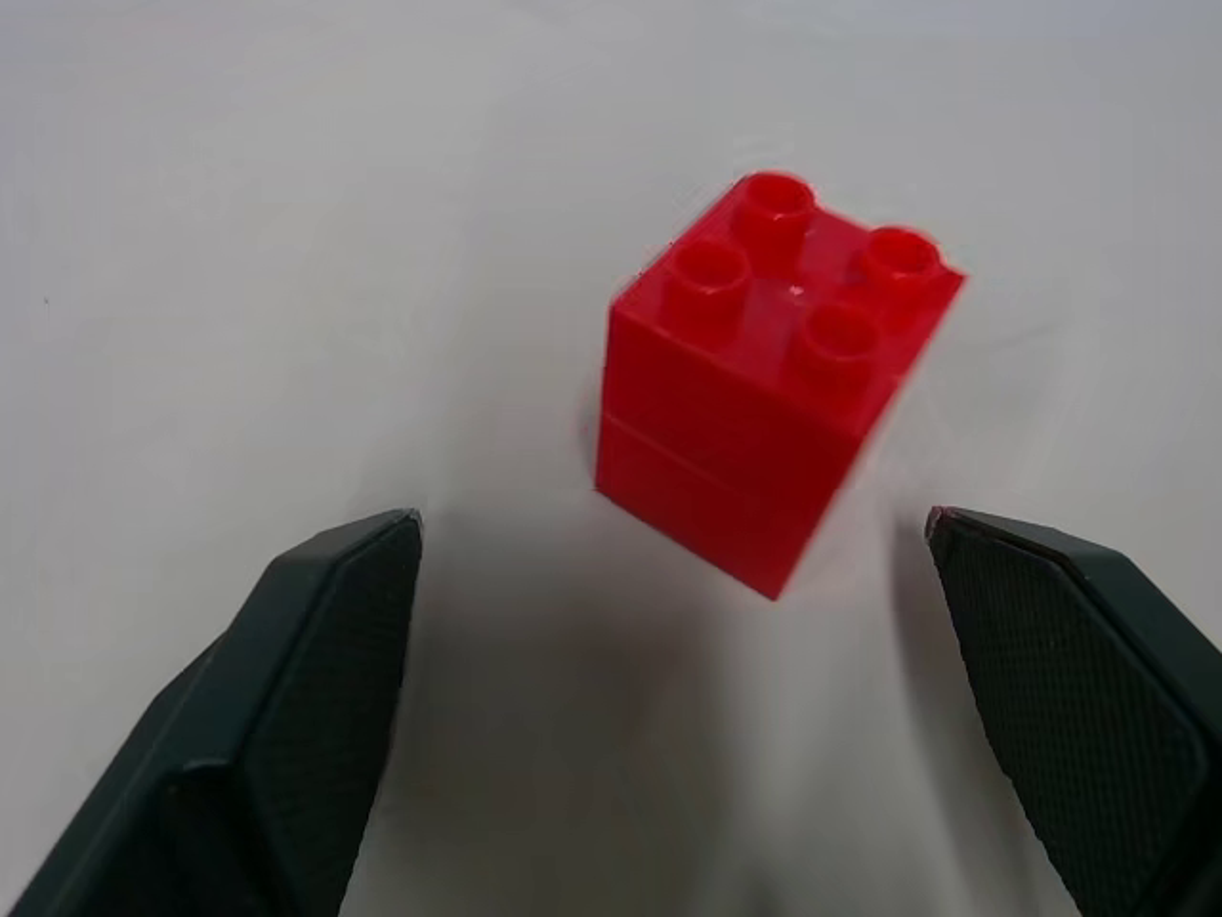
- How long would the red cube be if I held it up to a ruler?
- approximately 4.6 centimeters
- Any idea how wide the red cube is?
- approximately 3.0 centimeters
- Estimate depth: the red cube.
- approximately 7.9 centimeters
